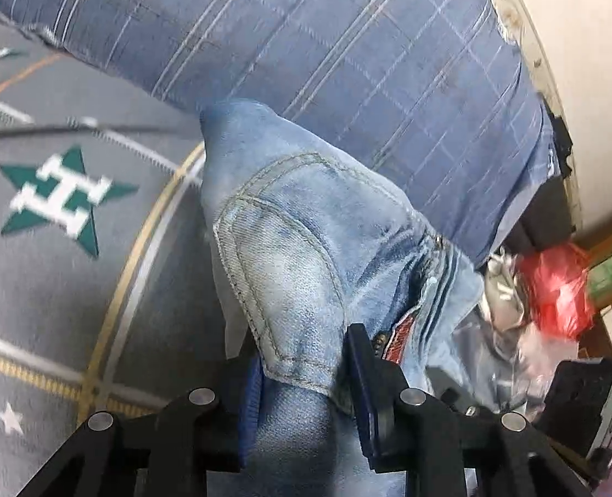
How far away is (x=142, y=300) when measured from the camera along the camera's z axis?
206 mm

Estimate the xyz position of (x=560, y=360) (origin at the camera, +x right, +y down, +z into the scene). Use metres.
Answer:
(0.624, 0.270, 0.624)

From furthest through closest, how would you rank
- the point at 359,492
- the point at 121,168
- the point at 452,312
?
the point at 121,168 → the point at 452,312 → the point at 359,492

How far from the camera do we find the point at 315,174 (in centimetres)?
14.4

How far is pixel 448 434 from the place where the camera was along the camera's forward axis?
6.5cm

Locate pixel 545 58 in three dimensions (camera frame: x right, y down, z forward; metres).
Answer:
(0.666, -0.531, 0.656)

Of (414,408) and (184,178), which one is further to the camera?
(184,178)

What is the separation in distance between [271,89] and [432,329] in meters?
0.335

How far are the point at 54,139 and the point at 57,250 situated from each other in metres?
0.102

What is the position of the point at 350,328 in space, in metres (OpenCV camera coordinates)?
(0.016, 0.029, 0.120)

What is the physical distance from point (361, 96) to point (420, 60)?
109 millimetres

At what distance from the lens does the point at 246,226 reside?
126 millimetres

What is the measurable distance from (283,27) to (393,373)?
0.376 m

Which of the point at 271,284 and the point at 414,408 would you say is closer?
the point at 414,408

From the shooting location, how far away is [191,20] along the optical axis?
0.289m

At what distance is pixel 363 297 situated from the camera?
0.133m

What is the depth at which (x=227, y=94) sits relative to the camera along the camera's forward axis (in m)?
0.363

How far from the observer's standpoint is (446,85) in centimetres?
44.6

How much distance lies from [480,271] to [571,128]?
677 mm

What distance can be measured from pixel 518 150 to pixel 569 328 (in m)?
0.484

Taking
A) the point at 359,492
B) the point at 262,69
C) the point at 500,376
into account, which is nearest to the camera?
the point at 359,492

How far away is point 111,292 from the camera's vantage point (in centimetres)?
19.1

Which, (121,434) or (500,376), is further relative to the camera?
(500,376)
